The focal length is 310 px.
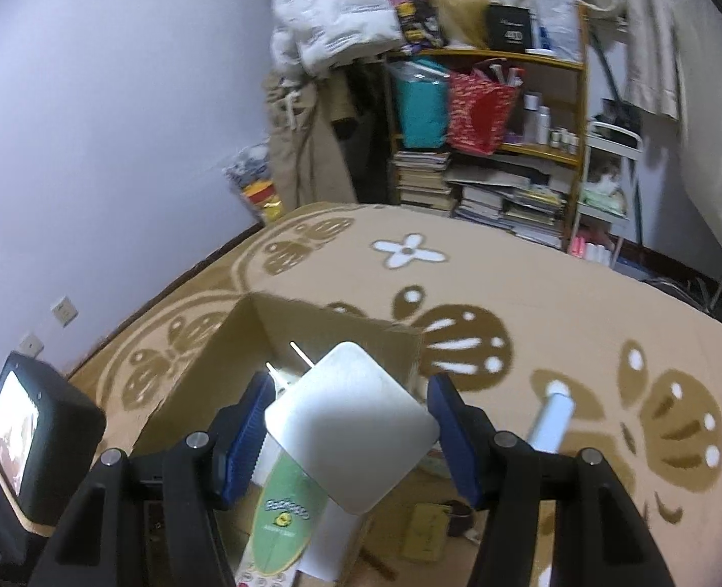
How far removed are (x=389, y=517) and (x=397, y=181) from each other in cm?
114.1

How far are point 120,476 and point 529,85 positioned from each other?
129.5 cm

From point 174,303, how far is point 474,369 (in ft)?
1.48

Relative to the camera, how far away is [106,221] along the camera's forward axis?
2.688 feet

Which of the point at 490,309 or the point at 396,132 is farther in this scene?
the point at 396,132

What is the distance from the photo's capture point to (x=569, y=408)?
224 millimetres

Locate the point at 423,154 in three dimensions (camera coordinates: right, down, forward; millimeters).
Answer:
(227, -497, 1030)

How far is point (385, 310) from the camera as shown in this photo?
0.36 m

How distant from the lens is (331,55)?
2.099 feet

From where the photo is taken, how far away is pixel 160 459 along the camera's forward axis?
0.07 m

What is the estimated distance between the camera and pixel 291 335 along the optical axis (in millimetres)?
263

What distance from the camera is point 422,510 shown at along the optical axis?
19.6cm

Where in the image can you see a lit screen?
(22, 433)

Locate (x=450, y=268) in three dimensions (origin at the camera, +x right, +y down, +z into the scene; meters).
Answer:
(0.120, -0.034, 0.411)

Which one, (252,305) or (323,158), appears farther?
(323,158)

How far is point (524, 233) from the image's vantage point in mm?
1038

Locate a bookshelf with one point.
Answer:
[538, 153]

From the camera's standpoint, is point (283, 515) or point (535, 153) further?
point (535, 153)

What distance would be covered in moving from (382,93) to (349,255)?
35.90 inches
